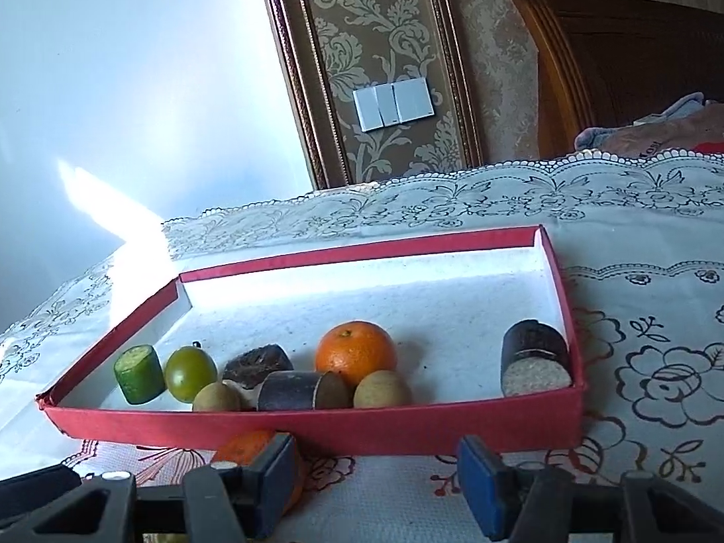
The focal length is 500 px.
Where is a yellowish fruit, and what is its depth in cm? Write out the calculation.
Pixel: (382, 389)
Edge pixels: (356, 389), (409, 389)
Size in the image = 409 - 356 = 53 px
True size ~ 2.4 cm
Distance = focal length * true size / size in the image = 500 * 2.4 / 53 = 22.6 cm
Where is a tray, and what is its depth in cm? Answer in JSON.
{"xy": [448, 294], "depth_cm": 34.2}
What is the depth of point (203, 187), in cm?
92.5
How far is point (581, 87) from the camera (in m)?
1.064
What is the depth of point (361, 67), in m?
0.910
